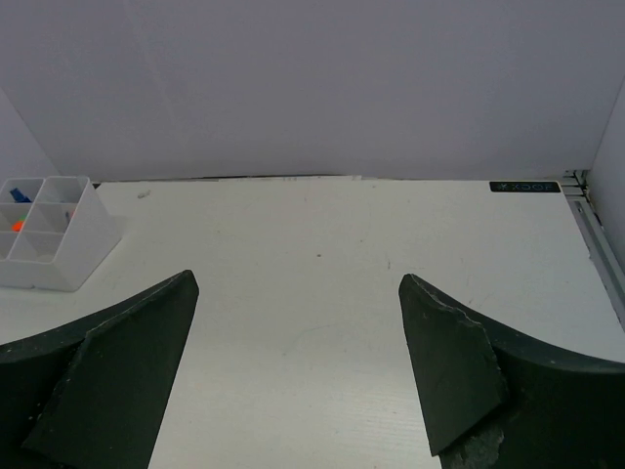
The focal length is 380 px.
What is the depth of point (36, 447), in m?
0.068
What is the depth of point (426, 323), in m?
0.118
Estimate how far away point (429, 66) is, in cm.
62.4
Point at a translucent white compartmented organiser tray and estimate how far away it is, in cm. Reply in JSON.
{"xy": [68, 234], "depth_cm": 61.4}
